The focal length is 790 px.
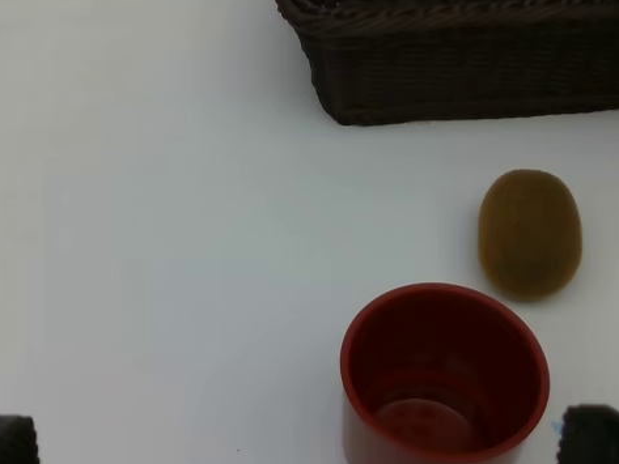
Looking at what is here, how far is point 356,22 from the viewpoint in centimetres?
45.9

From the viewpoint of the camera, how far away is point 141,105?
1.878 feet

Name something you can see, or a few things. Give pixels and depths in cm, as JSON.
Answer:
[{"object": "cup", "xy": [444, 403], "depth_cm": 40.1}]

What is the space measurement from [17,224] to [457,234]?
275mm

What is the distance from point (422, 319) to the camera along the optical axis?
1.210 ft

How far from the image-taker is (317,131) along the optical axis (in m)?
0.56

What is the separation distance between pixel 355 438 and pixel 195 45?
37.8 cm

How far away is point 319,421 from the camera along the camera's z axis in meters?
0.41

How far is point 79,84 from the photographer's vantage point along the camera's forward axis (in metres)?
0.59

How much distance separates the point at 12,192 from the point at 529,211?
32.3 cm

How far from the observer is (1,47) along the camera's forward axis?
2.016 ft

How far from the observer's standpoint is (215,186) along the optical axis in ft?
1.71

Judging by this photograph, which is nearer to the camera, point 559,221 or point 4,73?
point 559,221

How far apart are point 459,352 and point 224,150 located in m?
0.24

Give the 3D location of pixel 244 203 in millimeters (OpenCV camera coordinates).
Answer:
(-42, -19, 510)

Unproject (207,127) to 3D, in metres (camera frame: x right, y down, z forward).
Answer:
(-0.072, -0.074, 0.557)

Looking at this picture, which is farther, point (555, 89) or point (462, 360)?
point (555, 89)

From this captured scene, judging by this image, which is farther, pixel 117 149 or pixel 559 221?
pixel 117 149
